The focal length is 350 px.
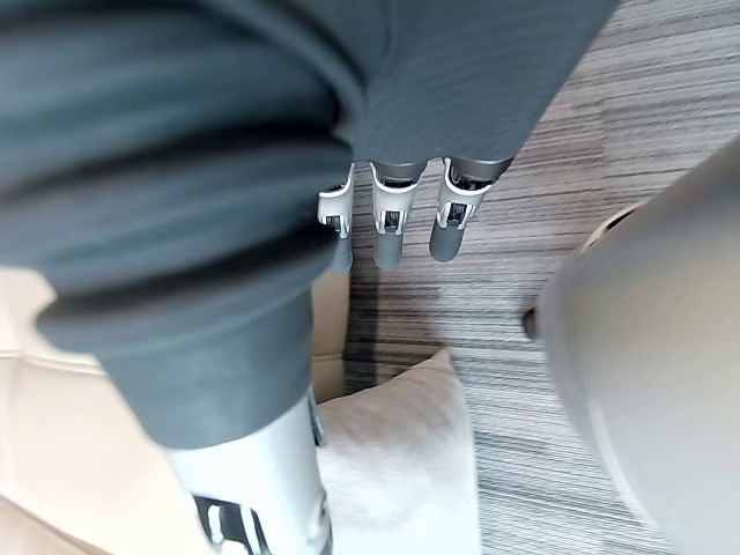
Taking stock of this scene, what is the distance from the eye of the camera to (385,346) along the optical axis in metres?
0.627

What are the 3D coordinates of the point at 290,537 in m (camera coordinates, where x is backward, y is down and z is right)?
(-0.078, 0.055, -0.015)

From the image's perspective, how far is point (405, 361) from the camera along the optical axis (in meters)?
0.614

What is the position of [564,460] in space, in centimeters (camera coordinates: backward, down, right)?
(-51.8, 24.9, 30.3)

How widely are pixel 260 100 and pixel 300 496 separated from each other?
0.078 metres

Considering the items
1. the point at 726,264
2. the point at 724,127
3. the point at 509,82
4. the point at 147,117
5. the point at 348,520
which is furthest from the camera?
the point at 724,127

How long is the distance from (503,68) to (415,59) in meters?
0.018

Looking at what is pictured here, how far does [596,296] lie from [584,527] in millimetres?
561

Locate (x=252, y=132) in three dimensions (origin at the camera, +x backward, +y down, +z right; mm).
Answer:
(-50, -23, -15)

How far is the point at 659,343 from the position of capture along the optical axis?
0.357 ft

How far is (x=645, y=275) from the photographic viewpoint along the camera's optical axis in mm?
116

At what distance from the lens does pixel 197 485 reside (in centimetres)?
7.1

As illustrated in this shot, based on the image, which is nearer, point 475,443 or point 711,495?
point 711,495

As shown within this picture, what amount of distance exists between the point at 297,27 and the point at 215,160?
0.021 meters

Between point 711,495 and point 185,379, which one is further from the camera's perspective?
point 711,495

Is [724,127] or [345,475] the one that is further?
[724,127]

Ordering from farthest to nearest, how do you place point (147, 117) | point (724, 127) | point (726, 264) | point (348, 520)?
point (724, 127) → point (348, 520) → point (726, 264) → point (147, 117)

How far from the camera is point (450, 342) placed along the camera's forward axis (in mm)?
584

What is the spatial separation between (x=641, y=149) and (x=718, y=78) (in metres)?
0.125

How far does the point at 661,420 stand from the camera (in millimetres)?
109

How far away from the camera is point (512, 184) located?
54.2 centimetres

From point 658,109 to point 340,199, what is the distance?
0.569 metres

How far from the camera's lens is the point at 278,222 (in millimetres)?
58
